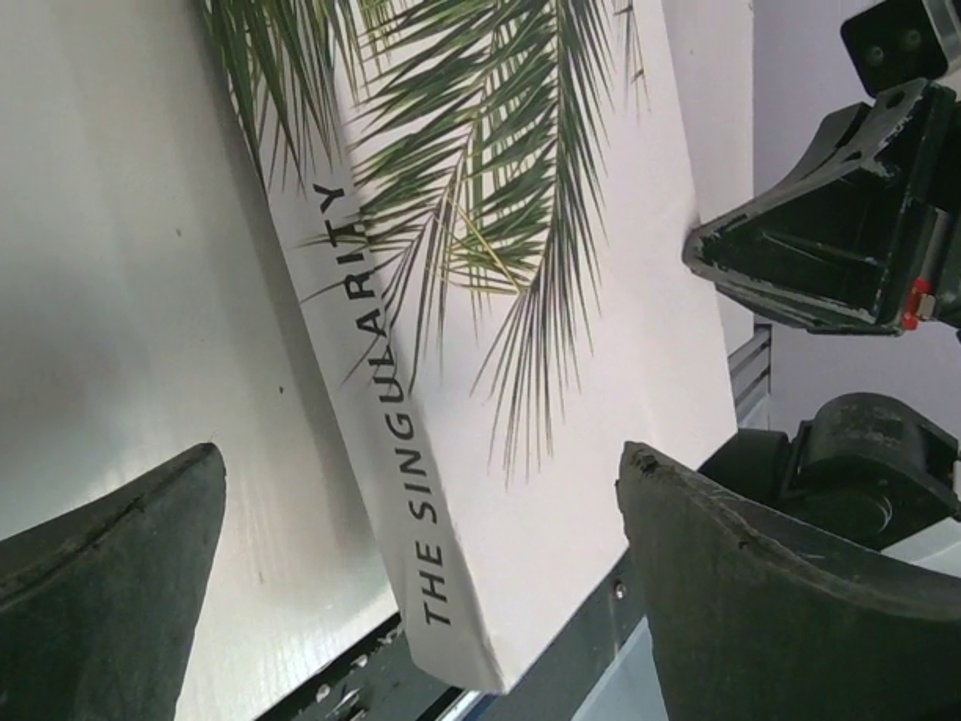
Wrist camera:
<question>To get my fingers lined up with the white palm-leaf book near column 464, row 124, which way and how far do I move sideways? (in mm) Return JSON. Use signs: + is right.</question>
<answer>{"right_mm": 11}</answer>
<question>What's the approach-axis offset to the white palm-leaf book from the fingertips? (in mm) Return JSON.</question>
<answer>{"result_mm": 79}</answer>
